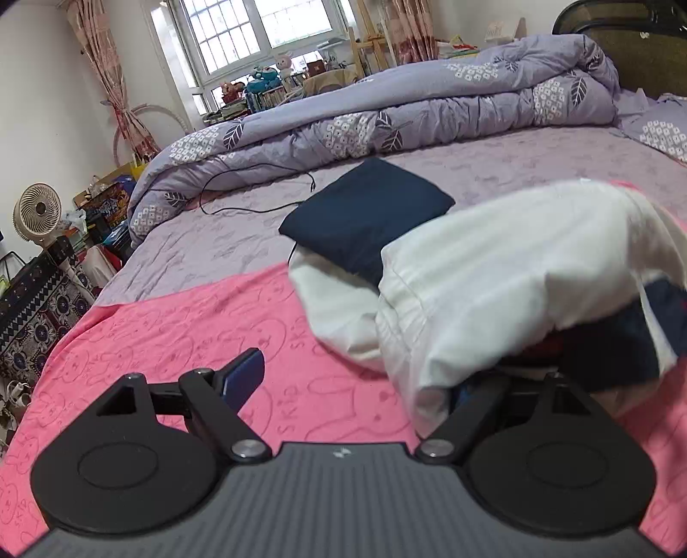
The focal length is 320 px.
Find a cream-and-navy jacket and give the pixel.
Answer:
(506, 275)

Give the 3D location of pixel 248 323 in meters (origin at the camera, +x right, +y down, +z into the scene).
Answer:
(-0.124, 0.057, 0.398)

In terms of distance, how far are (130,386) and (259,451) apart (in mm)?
51

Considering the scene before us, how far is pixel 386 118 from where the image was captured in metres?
0.793

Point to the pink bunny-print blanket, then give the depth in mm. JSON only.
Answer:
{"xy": [171, 326], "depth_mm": 437}

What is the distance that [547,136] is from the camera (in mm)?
715

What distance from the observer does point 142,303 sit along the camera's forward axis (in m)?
0.541

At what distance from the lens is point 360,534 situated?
0.126 feet

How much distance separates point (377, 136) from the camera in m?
0.811

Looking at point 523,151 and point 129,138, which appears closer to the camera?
point 523,151

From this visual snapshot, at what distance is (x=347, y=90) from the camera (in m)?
0.827

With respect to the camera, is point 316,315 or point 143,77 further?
point 143,77

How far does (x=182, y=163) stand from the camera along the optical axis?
2.911 feet

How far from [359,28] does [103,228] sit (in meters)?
2.177

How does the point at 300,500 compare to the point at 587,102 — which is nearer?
the point at 300,500

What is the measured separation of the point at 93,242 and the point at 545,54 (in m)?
2.286

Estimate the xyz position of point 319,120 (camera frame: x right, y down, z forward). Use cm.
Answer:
(-7.2, -45.0, 82.9)

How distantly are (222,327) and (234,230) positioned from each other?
1.190 ft

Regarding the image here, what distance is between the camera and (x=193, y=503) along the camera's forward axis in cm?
4.1
